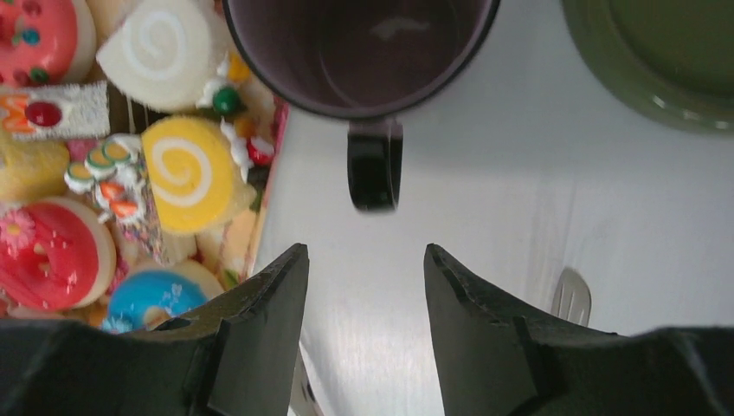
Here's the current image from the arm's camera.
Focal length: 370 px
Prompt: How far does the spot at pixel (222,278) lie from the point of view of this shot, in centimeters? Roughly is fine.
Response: I'd say 23 centimeters.

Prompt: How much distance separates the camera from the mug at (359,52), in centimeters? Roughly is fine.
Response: It's about 20 centimeters away.

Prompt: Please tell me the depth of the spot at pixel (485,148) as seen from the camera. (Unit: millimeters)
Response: 196 millimeters, roughly.

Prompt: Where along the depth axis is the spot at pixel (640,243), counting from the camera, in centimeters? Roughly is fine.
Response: About 19 centimeters.

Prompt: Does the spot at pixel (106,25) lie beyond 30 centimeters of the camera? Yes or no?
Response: no

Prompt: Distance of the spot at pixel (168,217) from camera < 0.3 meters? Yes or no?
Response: yes

